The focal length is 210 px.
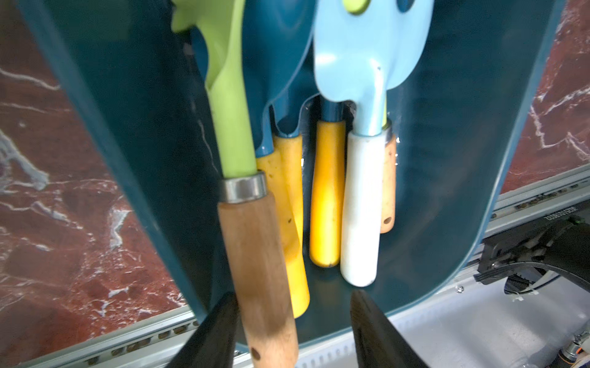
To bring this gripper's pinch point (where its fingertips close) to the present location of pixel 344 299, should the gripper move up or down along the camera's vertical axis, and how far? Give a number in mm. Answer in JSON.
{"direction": "down", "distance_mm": 24}

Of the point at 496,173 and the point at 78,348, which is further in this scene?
the point at 78,348

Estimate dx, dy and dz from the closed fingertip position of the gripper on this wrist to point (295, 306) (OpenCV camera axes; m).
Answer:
(0.001, 0.020, 0.030)

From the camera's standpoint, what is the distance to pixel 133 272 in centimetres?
15.4

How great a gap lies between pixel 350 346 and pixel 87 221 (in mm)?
301

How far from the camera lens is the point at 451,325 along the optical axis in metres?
0.306

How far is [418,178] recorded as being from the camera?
15.4cm

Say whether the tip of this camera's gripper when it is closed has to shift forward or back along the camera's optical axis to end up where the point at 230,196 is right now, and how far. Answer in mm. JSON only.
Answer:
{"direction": "back", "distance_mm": 18}

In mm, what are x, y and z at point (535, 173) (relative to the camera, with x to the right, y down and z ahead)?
(256, -10, 219)

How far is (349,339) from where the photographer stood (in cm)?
26.1

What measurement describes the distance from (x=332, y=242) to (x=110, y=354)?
0.749ft

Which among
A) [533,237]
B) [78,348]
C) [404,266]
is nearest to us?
[404,266]

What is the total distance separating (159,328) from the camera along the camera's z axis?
0.192 meters

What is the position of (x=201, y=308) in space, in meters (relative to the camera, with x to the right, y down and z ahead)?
(-0.042, 0.053, 0.094)

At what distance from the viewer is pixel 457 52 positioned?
4.34 inches

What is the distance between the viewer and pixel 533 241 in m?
0.249

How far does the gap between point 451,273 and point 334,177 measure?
96 mm

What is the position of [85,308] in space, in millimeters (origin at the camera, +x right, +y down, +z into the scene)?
(-160, 90, 157)

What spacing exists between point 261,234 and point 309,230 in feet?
0.289

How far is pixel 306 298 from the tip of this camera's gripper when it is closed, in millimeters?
41

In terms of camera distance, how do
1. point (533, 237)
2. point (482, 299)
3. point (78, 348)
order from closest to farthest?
point (78, 348) < point (533, 237) < point (482, 299)

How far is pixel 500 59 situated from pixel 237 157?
0.406ft

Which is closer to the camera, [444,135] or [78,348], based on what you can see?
[444,135]

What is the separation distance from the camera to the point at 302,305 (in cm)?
12.8

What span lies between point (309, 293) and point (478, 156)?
12.9 cm

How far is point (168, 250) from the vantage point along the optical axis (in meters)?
0.078

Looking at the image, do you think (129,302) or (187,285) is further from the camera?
(129,302)
